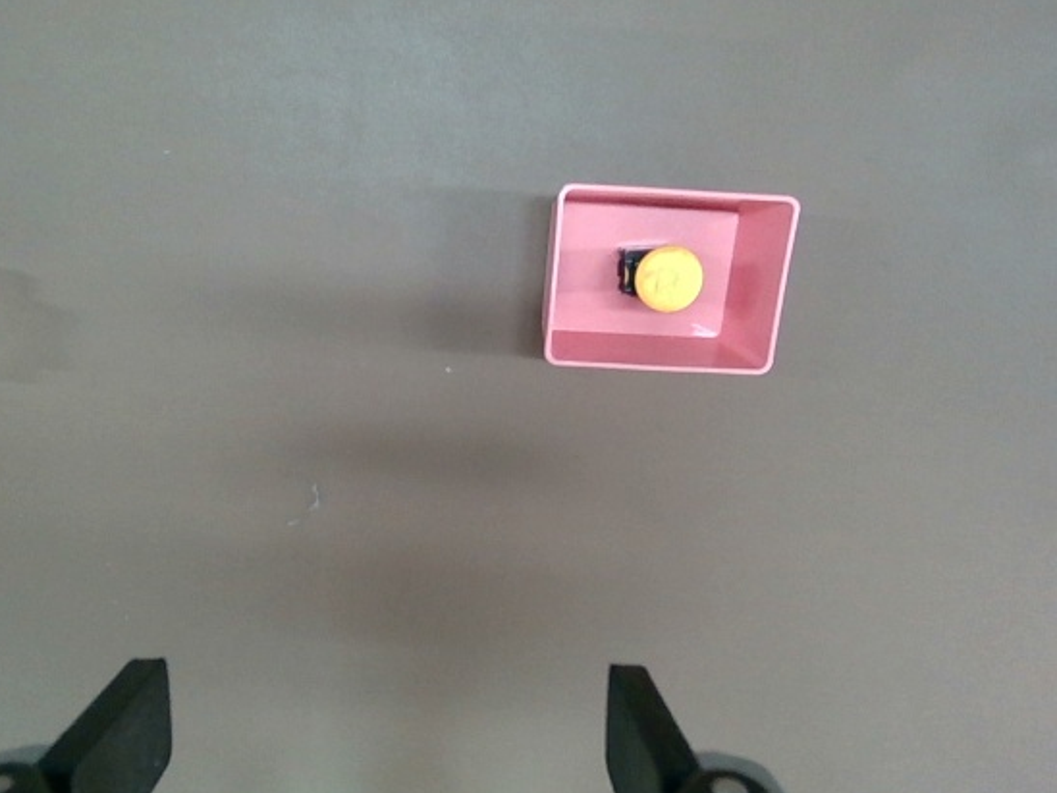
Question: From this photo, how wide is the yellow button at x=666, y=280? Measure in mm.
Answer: 37 millimetres.

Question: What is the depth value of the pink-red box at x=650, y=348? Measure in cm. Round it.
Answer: 51 centimetres.

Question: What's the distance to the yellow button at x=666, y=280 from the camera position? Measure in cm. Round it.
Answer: 44 centimetres.

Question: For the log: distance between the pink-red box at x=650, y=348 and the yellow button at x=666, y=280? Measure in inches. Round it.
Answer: 3 inches.

